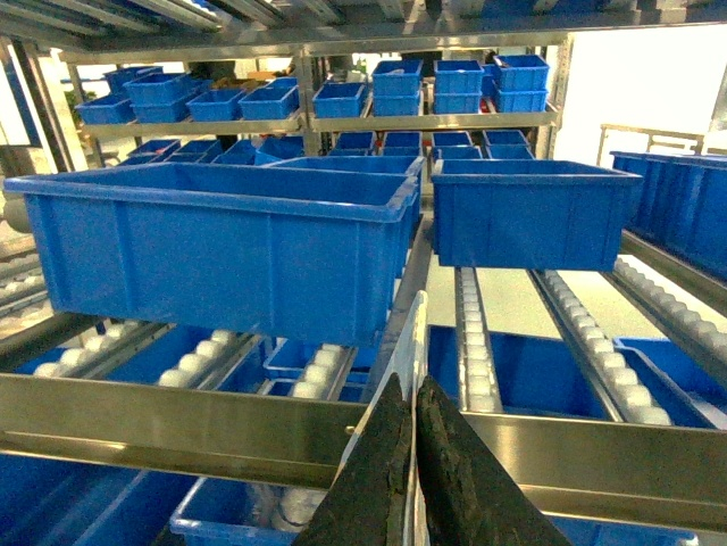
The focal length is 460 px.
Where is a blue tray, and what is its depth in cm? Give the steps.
Position in the image: (553, 215)
Edge pixels: (436, 212), (626, 216)
Apparent size = sqrt((626 - 436)^2 + (216 - 212)^2) = 190 px
Physical size ≈ 32.0 cm
Distance from the camera = focal length * physical size / apparent size = 460 * 32.0 / 190 = 77.5 cm
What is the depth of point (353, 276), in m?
0.516
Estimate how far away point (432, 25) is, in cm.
102.5
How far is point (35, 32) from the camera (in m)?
1.024
